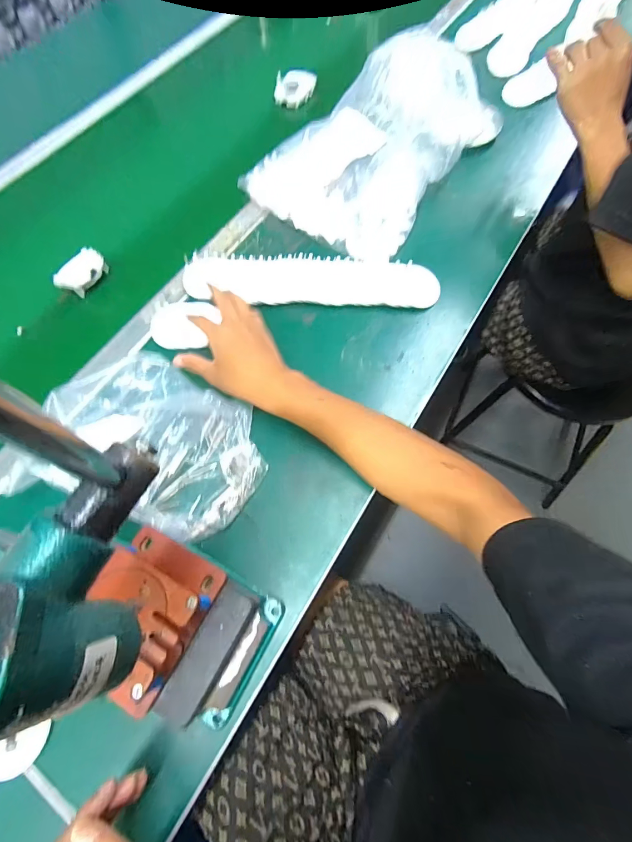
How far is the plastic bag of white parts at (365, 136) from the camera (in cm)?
55.3
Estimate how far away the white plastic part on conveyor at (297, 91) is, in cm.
69.4
